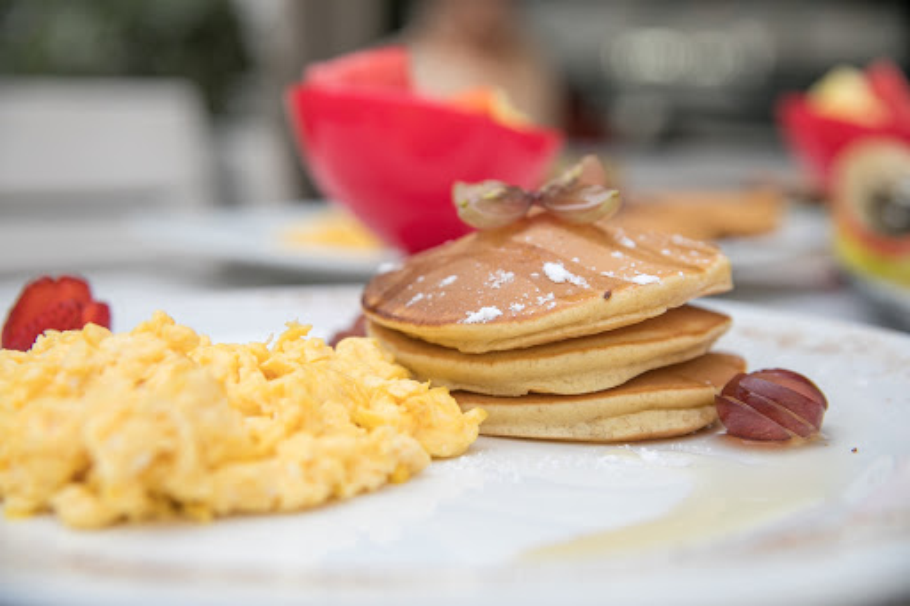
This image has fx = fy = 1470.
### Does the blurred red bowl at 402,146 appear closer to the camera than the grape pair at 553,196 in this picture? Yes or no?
No.

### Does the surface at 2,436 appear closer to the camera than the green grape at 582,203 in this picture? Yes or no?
Yes.

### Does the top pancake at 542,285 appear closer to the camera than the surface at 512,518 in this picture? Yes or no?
No.

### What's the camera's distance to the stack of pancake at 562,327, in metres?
That's 0.356 m.

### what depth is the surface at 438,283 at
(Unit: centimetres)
Looks like 37.9 cm.

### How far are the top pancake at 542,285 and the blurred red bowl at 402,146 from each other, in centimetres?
About 16.1 cm.

